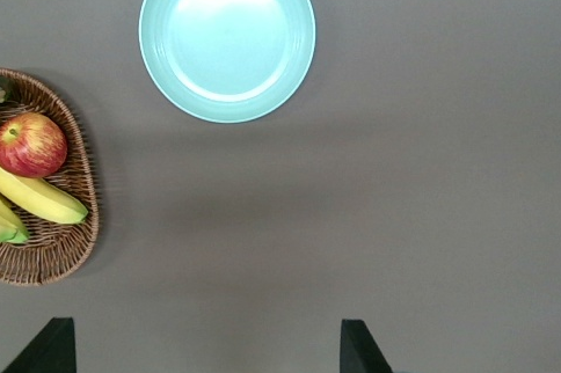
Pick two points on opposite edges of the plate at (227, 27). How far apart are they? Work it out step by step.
Actual span: about 19.8 cm
Edge pixels: (139, 31), (314, 31)
Span in the image = 314 - 139 = 175 px
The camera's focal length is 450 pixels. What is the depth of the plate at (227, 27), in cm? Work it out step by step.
Depth = focal length * actual span / span in the image = 450 * 19.8 / 175 = 50.9 cm
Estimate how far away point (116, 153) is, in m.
0.57
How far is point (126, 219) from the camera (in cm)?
58.9
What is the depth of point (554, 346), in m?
0.63
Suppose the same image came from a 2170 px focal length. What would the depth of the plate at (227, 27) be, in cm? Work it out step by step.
Depth = focal length * actual span / span in the image = 2170 * 19.8 / 175 = 245.5 cm
